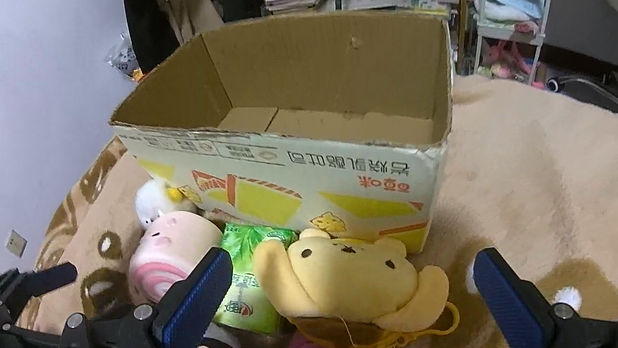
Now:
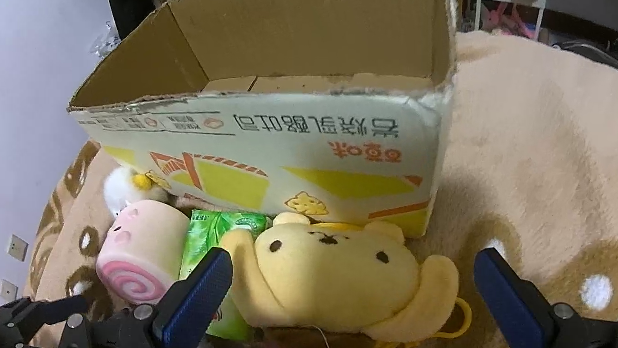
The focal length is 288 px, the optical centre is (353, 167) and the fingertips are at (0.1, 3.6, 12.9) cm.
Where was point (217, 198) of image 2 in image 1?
[246, 214]
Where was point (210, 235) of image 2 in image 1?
[244, 244]
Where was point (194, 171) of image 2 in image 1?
[233, 190]
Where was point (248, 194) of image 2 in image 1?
[278, 212]
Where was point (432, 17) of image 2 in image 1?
[435, 73]
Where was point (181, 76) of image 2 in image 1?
[209, 101]
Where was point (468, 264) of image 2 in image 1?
[457, 275]
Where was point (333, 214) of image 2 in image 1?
[350, 231]
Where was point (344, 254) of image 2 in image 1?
[361, 261]
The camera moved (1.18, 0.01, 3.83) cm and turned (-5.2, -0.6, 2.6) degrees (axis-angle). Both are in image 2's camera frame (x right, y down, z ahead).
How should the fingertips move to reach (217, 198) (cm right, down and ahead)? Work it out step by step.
In image 1: (246, 214)
Lens distortion: too large to triangulate
Estimated depth: about 18.0 cm
Right of the camera: about -9.3 cm
Down from the camera: about 2.1 cm
Offset = (right, down, depth) - fingertips = (-9.3, 2.1, 18.0) - (0.1, 3.6, 12.9) = (-9.4, -1.5, 5.1) cm
Between the fingers? no
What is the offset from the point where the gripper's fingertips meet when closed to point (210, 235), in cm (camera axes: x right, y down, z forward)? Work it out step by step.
In image 1: (244, 244)
Lens distortion: too large to triangulate
Estimated depth: about 14.8 cm
Right of the camera: about -8.3 cm
Down from the camera: about 3.9 cm
Offset = (right, down, depth) - fingertips = (-8.3, 3.9, 14.8) - (0.1, 3.6, 12.9) = (-8.4, 0.3, 1.9) cm
Between the fingers? no
